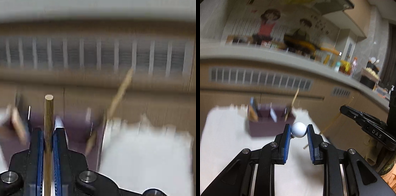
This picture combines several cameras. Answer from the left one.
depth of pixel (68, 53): 46.8 cm
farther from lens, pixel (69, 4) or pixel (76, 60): pixel (76, 60)
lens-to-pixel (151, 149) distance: 46.6 cm
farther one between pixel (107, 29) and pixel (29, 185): pixel (107, 29)
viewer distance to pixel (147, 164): 43.0 cm
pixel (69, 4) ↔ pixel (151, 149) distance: 34.9 cm
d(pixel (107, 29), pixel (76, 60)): 9.9 cm
